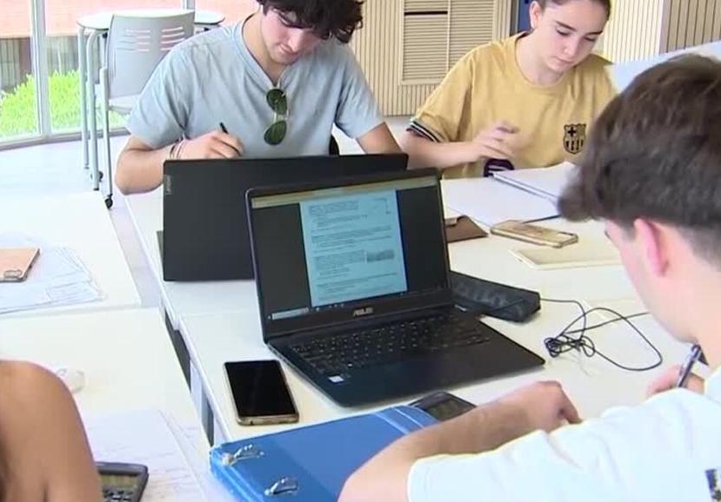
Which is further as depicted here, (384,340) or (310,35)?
(310,35)

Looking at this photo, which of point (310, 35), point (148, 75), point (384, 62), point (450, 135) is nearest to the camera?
point (310, 35)

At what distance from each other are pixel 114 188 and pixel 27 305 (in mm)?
3544

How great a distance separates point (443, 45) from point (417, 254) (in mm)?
5355

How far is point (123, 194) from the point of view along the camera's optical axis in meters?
2.57

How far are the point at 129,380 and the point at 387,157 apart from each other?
70 centimetres

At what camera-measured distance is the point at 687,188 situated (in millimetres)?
1065

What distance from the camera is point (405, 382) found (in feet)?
5.43

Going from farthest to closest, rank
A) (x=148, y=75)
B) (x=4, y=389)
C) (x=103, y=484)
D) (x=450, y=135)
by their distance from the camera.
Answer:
(x=148, y=75) → (x=450, y=135) → (x=103, y=484) → (x=4, y=389)

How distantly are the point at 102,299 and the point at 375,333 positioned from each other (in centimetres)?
56

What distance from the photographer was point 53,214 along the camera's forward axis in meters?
2.52

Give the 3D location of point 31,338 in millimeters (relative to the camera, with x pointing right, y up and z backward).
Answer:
(-568, -151, -1860)

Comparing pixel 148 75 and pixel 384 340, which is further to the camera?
pixel 148 75

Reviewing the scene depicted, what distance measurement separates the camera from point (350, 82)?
8.94 ft

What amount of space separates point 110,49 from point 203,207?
3325 millimetres

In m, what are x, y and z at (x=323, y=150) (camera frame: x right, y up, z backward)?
(-0.09, 0.25, -2.74)

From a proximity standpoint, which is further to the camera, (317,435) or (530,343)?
(530,343)

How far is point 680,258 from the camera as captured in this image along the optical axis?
109 cm

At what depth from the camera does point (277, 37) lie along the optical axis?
8.31 feet

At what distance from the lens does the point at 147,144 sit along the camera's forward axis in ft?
8.44

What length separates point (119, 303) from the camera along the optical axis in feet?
6.65

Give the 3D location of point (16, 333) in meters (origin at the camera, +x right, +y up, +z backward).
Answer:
(-0.60, -0.14, -1.88)

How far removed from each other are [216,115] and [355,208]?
34.0 inches
